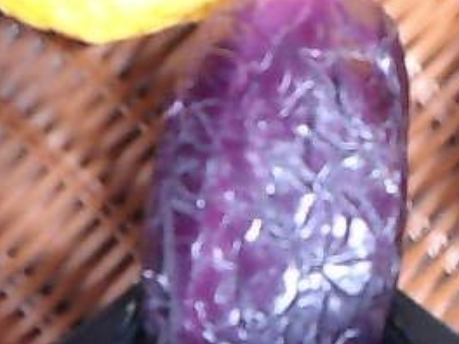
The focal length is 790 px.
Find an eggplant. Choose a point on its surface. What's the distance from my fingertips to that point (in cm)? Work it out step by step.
Where the fingertips would meet: at (260, 304), depth ≈ 13.3 cm
Eggplant: at (273, 266), depth ≈ 9.4 cm
Ahead = object depth - fingertip depth = 9.4 - 13.3 = -3.9 cm
Right of the fingertips ≈ 0.2 cm
Down from the fingertips ≈ -1.2 cm
Straight-line distance = √(ahead² + right² + down²) = √((-3.9)² + 0.2² + (-1.2)²) = 4.1 cm
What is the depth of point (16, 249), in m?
0.167
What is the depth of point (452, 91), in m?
0.163
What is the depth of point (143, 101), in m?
0.160
